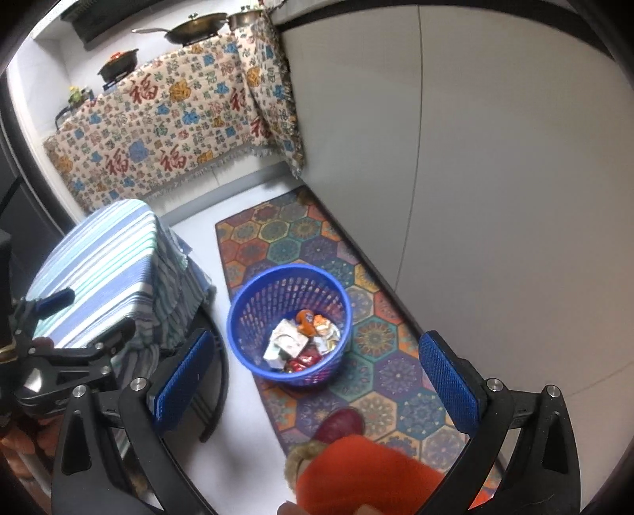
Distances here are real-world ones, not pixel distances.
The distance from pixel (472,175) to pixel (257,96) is 0.818 metres.
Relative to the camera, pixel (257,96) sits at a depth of 0.744 metres.
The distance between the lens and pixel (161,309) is 0.394 metres.
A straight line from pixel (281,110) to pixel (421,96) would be 0.589 metres long.
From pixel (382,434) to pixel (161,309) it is 0.600 metres.
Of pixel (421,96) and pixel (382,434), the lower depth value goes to pixel (421,96).
